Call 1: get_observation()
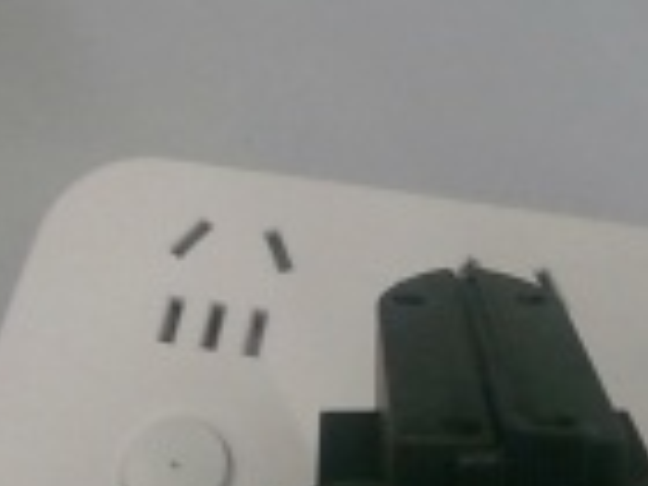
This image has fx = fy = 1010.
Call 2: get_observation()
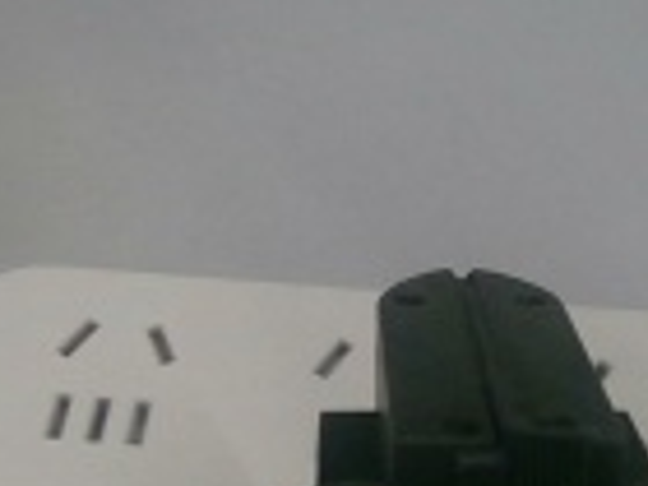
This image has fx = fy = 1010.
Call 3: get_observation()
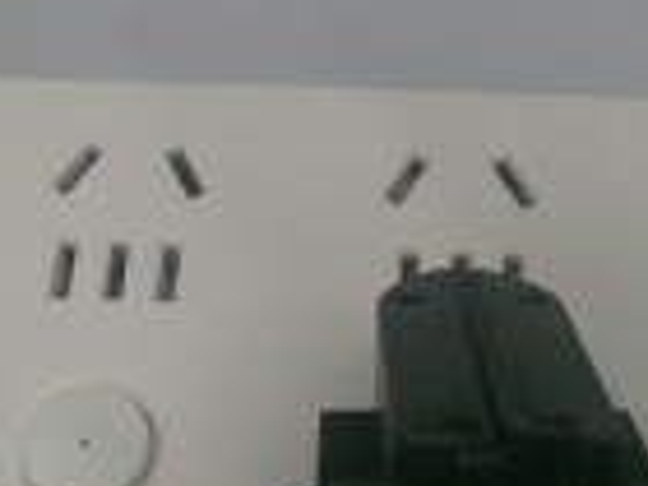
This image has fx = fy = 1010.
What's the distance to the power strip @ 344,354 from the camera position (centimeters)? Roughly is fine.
12 centimeters
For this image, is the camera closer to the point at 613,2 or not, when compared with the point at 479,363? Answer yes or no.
no
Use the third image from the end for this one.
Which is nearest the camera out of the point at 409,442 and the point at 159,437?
the point at 409,442
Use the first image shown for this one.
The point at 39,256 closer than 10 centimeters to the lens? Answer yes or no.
no
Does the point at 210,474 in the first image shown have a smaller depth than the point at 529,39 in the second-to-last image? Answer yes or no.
yes
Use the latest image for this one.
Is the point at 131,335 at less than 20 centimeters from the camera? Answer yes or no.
yes
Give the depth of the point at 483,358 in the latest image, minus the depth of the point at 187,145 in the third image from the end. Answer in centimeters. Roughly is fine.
-12 centimeters
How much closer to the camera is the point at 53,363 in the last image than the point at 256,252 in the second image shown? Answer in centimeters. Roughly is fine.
10 centimeters
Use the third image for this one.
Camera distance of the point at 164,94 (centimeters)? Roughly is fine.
14 centimeters
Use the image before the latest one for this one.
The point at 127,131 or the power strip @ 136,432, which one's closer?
the power strip @ 136,432
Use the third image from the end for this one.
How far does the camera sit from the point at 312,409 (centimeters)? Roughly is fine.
14 centimeters
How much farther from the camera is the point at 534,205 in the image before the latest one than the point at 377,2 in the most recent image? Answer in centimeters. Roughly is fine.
4 centimeters
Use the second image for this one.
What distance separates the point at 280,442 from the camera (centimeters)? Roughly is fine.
15 centimeters
